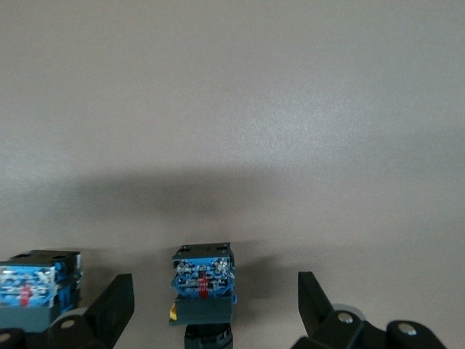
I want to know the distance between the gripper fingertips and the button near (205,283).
Roughly 0.007 metres.
